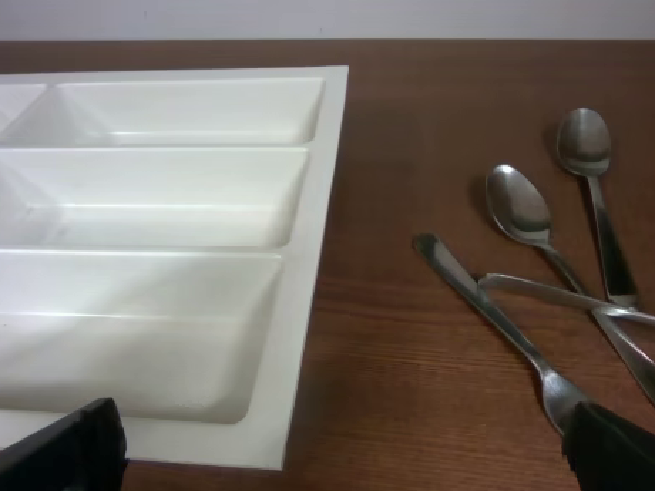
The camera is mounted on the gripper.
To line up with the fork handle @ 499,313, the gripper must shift right.
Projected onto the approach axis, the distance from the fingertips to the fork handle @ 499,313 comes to 15.8 cm.
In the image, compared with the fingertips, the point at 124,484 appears lower.
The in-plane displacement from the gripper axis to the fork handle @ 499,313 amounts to 8.8 cm to the right and 7.1 cm down.
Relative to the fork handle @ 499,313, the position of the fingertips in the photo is lower.
